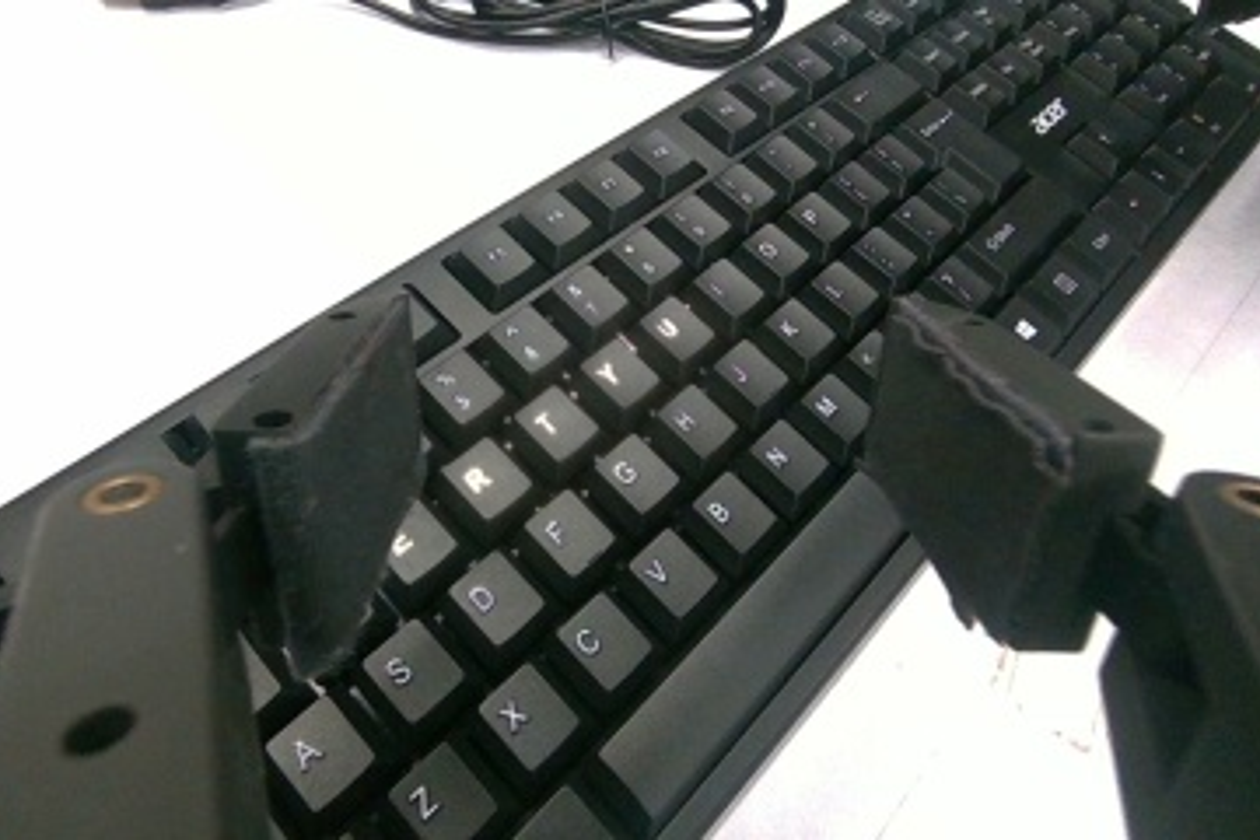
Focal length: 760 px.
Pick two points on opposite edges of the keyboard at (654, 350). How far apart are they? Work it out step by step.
True size ≈ 12.6 cm
Opposite edges: (485, 218), (918, 557)
Size in the image = √((918 - 485)² + (557 - 218)²) = 550 px
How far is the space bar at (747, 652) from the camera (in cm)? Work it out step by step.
True size ≈ 1.5 cm
Opposite edges: (716, 623), (778, 680)
Size in the image = √((778 - 716)² + (680 - 623)²) = 84 px
Distance from the camera = focal length × true size / size in the image = 760 × 1.5 / 84 = 13.6 cm
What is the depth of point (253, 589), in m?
0.079
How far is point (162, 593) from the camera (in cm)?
6.3
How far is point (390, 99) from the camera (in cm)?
22.6
